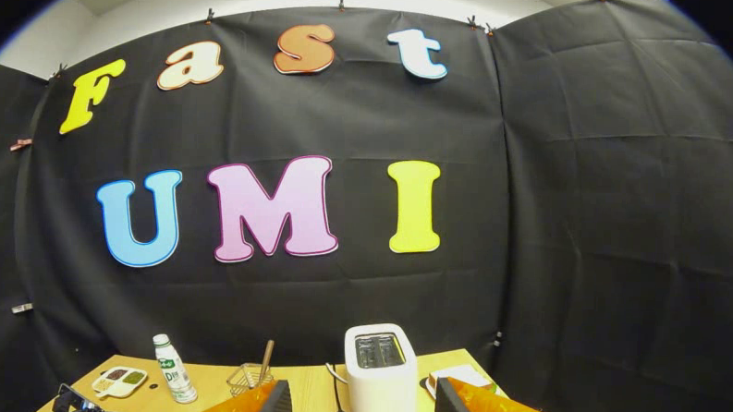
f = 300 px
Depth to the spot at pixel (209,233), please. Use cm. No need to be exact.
About 80cm from the camera.
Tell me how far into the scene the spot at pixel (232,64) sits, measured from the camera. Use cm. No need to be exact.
Looks like 83cm.
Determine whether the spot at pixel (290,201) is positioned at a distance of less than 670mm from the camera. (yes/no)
no
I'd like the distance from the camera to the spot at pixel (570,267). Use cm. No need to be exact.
75cm.
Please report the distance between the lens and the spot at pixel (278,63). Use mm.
It's roughly 866mm from the lens.
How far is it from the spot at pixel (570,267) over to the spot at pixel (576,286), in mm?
They're about 72mm apart.
